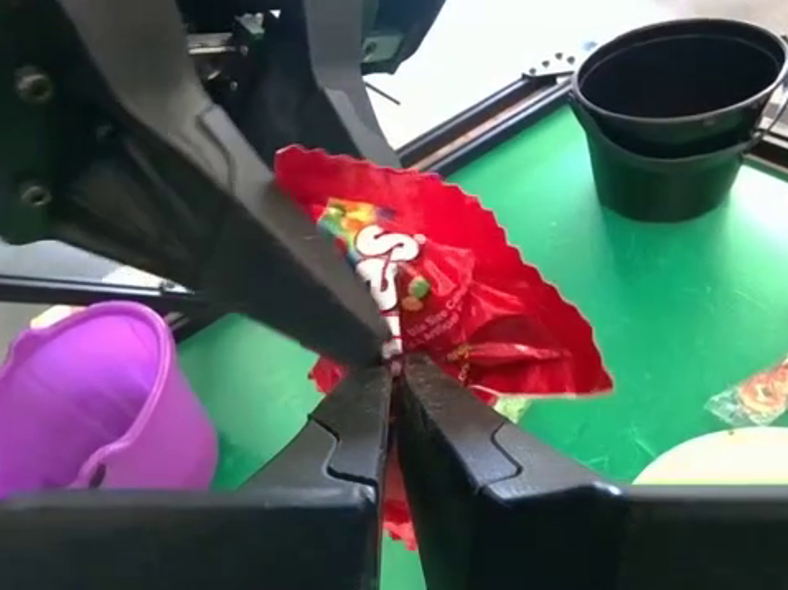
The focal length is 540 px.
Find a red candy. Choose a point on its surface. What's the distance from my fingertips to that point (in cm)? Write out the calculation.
Where the fingertips would meet: pixel (400, 381), depth ≈ 10.9 cm
Red candy: pixel (444, 294), depth ≈ 10.5 cm
Forward = object depth − fingertip depth = 10.5 − 10.9 = -0.4 cm
Right of the fingertips ≈ 0.8 cm
Down from the fingertips ≈ -1.8 cm
Distance = √(forward² + right² + down²) = √((-0.4)² + 0.8² + (-1.8)²) = 2.0 cm
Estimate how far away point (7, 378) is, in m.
0.404
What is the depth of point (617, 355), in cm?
39.9
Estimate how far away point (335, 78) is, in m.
0.120
